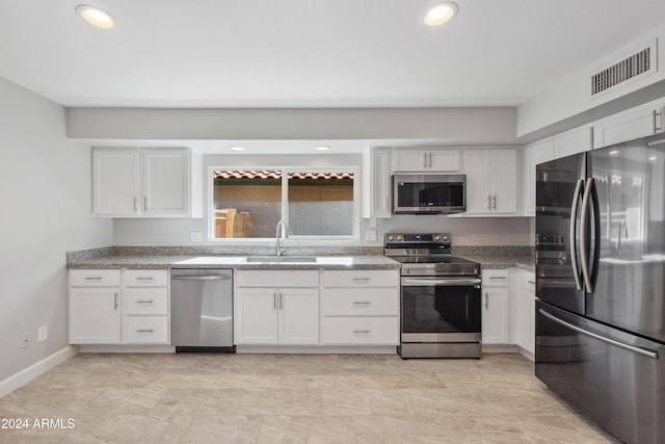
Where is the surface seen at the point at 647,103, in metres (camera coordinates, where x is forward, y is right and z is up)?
(2.24, 1.94, 0.73)

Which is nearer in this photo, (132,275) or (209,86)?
(209,86)

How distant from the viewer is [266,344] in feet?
11.1

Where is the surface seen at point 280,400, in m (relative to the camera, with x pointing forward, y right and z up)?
(2.56, -0.37, -1.26)

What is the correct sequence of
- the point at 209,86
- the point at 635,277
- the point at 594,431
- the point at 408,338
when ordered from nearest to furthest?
the point at 635,277
the point at 594,431
the point at 209,86
the point at 408,338

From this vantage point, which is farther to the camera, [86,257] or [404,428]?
[86,257]

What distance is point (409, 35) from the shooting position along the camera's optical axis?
2.05 m

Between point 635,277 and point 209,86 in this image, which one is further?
point 209,86

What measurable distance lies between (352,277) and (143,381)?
1892mm

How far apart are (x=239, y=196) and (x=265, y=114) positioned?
115 cm

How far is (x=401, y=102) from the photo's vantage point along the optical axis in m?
3.19

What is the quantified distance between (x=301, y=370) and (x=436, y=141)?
2410mm

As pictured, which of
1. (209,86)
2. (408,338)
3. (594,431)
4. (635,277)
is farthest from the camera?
(408,338)

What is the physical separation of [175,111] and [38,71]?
1.00m

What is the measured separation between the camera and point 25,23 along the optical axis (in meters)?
1.92

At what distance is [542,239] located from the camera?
2.57 metres

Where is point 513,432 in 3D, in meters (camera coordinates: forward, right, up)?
(2.20, 1.09, -1.27)

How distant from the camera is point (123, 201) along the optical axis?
143 inches

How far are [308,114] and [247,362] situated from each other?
7.50ft

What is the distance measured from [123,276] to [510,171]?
12.7 ft

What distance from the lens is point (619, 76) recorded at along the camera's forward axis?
2.21 meters

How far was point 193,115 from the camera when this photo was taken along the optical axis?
334cm

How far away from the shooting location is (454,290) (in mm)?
3314
